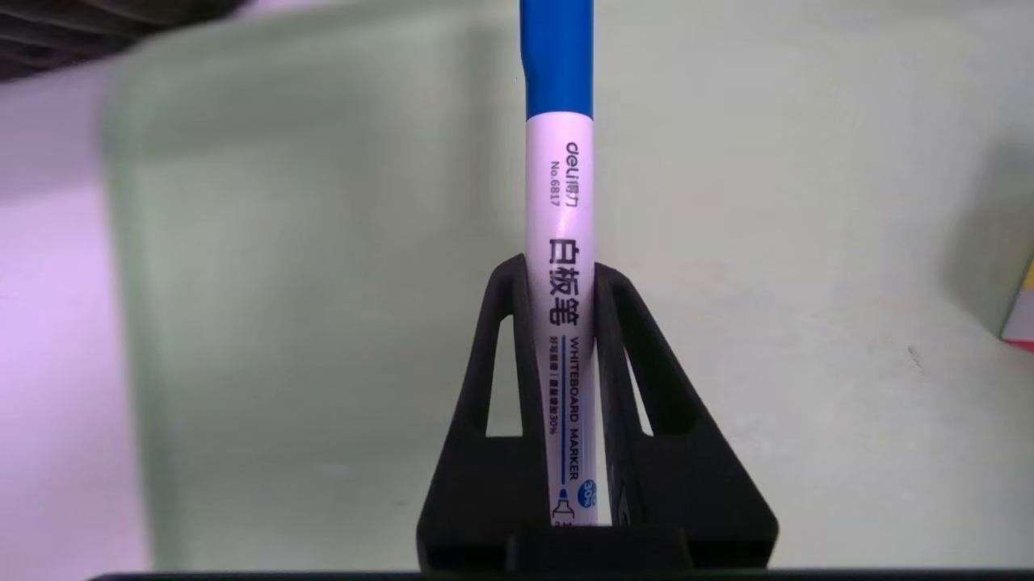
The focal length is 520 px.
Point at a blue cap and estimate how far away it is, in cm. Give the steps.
Position in the image: (554, 87)
Endpoints: (522, 59), (592, 59)
Span in pixels = 592 − 522 = 70 px
Actual span ≈ 1.7 cm
Depth = focal length × actual span ÷ span in pixels = 520 × 1.7 ÷ 70 = 12.6 cm
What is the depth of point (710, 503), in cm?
7.2
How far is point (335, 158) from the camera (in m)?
0.192
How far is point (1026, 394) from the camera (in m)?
0.169
